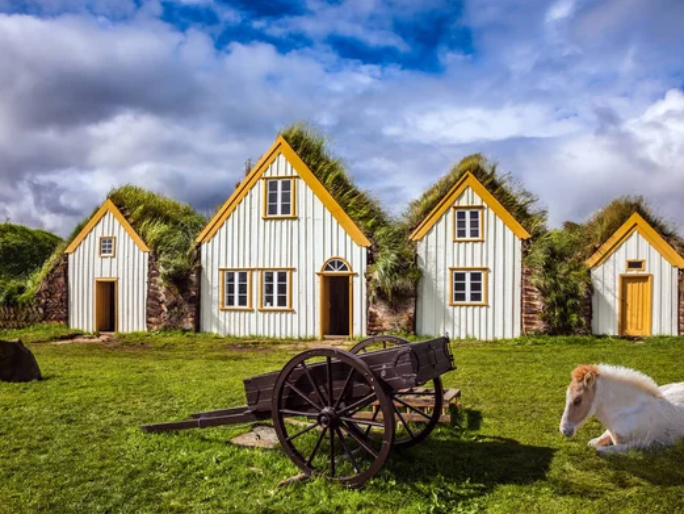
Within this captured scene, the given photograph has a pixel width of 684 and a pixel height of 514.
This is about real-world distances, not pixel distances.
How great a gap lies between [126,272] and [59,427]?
49.8ft

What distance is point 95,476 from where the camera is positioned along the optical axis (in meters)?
5.97

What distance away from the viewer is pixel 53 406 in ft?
29.7

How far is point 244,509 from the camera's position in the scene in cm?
509

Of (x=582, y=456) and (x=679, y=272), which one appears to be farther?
(x=679, y=272)

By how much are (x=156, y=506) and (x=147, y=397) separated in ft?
15.4

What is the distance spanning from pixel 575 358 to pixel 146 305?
602 inches

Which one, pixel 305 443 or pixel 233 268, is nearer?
pixel 305 443

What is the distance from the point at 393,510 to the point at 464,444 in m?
2.03

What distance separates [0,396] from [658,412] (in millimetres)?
10000

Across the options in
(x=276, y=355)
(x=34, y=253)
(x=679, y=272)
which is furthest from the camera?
(x=34, y=253)

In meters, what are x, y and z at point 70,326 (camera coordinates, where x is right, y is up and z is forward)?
(-11.07, -2.83, 23.12)

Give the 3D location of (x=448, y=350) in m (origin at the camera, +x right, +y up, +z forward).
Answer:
(1.13, -0.99, 6.10)

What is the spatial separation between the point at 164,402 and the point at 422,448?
4.60 meters

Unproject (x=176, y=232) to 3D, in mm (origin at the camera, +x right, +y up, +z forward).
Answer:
(-6467, 976, 22268)

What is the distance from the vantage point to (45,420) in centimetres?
825

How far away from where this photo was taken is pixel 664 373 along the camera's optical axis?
11.3 meters

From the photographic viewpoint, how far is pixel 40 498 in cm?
546

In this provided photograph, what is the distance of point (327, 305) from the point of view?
20083 millimetres

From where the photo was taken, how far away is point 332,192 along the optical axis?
20.1 m

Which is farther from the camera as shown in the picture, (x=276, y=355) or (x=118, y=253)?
(x=118, y=253)

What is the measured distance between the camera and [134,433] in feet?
24.2

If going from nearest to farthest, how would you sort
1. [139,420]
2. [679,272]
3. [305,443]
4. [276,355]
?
1. [305,443]
2. [139,420]
3. [276,355]
4. [679,272]
